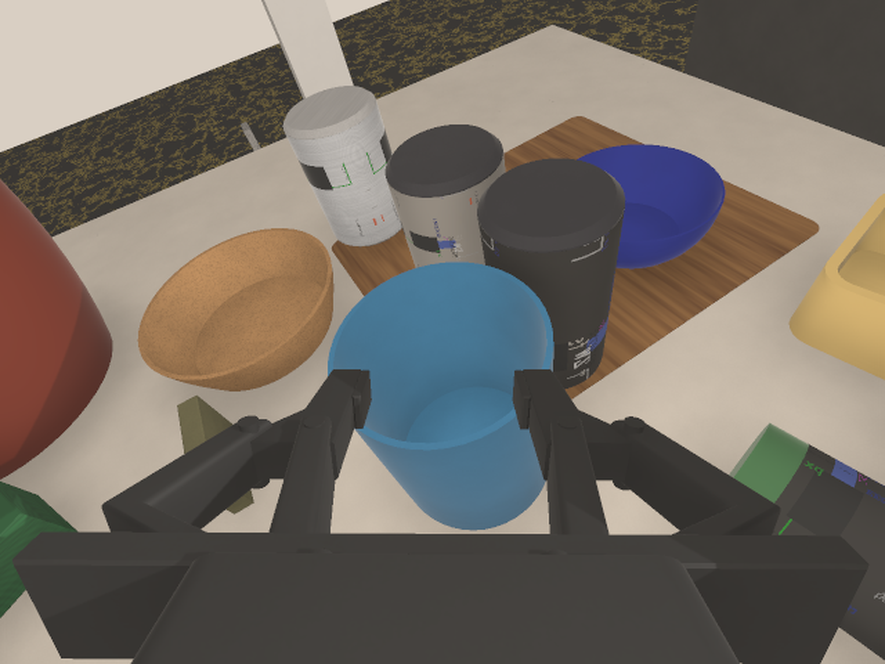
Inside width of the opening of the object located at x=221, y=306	14.3 cm
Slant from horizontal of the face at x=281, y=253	69 deg
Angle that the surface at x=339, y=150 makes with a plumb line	0 deg
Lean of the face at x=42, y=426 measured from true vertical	20 deg
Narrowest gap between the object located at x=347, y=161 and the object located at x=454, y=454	16.7 cm
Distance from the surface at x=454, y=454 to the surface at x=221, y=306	31.0 cm
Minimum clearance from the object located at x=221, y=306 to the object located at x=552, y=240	12.1 cm
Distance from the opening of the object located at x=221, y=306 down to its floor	3.9 cm
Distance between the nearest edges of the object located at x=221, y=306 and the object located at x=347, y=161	2.9 cm
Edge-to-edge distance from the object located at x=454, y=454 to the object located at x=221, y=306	8.6 cm
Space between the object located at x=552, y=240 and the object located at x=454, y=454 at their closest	0.6 cm
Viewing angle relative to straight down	40 deg
